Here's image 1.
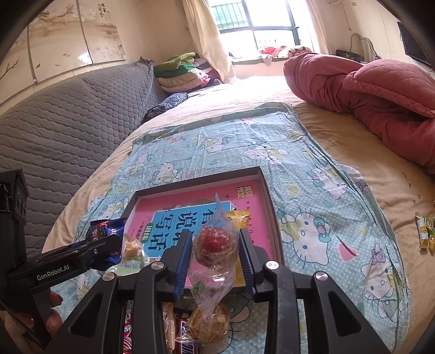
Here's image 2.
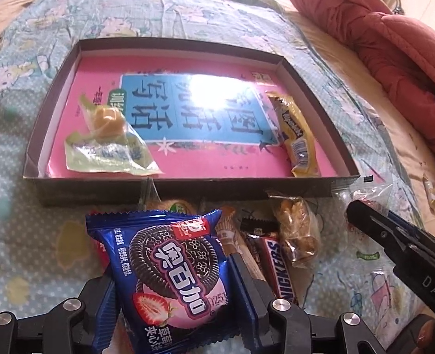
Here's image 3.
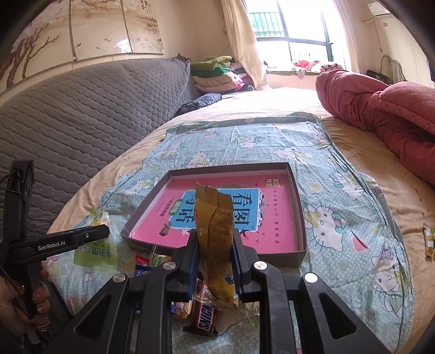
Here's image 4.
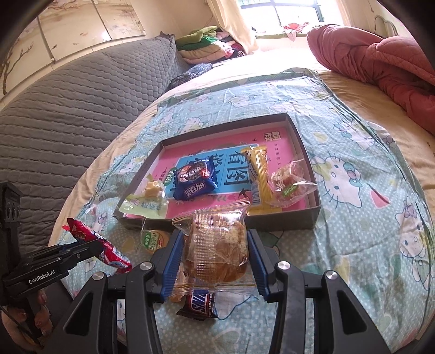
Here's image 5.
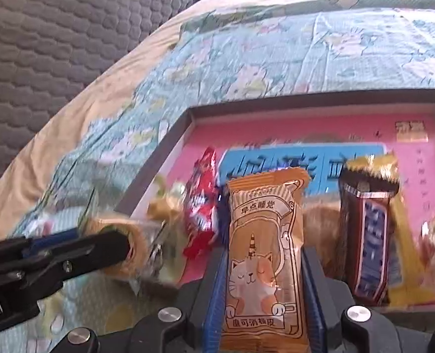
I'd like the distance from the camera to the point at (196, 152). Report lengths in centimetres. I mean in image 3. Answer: 55.3
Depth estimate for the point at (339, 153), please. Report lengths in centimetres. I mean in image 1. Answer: 33.1
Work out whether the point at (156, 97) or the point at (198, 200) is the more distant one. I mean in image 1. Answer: point at (156, 97)
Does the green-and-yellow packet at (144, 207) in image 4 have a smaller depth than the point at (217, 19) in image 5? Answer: Yep.
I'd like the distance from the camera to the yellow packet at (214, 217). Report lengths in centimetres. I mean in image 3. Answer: 9.4
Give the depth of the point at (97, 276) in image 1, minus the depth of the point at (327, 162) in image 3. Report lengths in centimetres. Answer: -13.2
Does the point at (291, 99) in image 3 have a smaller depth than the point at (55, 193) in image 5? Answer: Nope.
